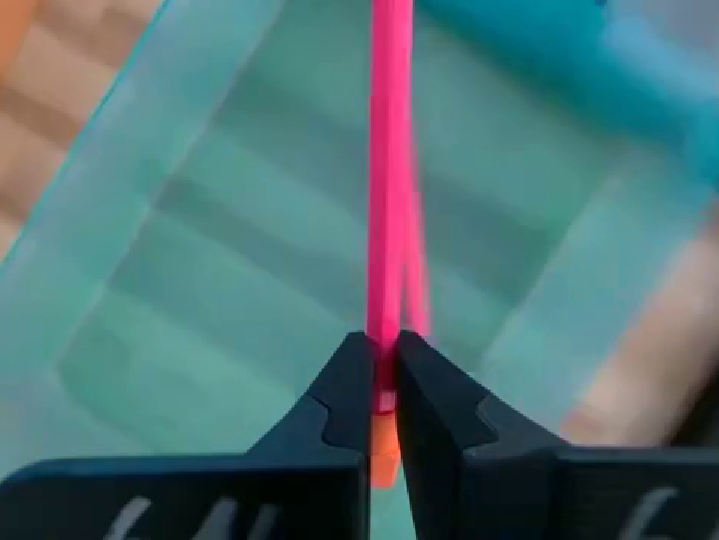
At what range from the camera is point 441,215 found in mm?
229

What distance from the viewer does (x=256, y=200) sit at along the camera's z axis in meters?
0.225

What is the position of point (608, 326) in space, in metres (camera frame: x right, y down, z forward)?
(0.118, 0.027, 0.234)

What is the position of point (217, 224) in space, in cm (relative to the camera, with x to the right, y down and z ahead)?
(-6.6, -2.1, 22.5)

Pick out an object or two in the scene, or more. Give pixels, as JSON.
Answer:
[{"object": "shaft", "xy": [387, 225]}, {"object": "long pink-red pencil", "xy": [387, 179]}]

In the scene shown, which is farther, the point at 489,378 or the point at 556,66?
the point at 489,378

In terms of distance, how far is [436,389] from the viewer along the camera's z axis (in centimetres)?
7.8

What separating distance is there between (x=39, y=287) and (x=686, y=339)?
1.016 ft

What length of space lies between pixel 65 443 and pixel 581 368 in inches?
9.84

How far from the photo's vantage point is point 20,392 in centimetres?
22.4

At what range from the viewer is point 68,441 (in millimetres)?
226

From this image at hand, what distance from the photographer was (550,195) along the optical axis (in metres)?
0.230

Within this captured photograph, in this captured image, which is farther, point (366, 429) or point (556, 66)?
point (556, 66)

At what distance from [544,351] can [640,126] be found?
10.9 centimetres

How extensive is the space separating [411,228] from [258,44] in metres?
0.111

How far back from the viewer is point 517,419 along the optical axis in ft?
0.225

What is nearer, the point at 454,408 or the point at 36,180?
the point at 454,408

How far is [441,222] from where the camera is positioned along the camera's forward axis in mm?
229
